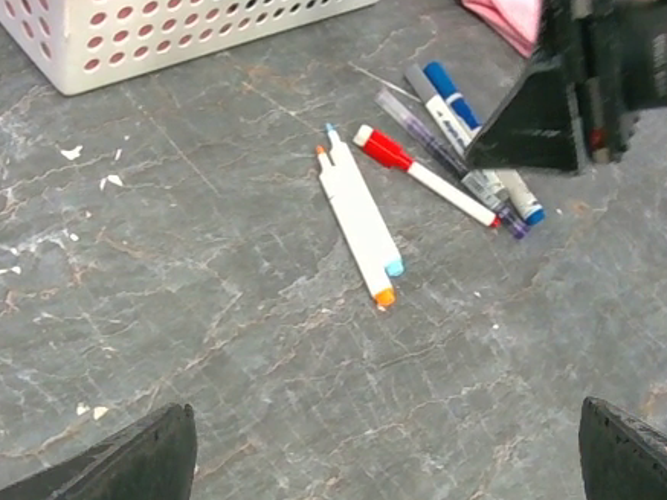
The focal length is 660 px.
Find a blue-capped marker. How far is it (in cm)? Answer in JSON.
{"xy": [525, 203], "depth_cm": 46.3}
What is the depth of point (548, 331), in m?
0.435
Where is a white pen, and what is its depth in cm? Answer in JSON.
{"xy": [364, 250], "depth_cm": 38.7}
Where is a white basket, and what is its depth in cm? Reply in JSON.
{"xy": [107, 25], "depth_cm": 32.4}
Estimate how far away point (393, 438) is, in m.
0.350
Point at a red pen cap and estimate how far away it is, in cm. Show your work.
Position in the image: (373, 142)
Endpoints: (357, 132), (409, 166)
Apparent size = sqrt((409 - 357)**2 + (166 - 132)**2) = 62 px
True size ~ 4.0 cm
Depth = focal length * true size / apparent size = 660 * 4.0 / 62 = 42.6 cm
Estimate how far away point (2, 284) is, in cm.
29.7
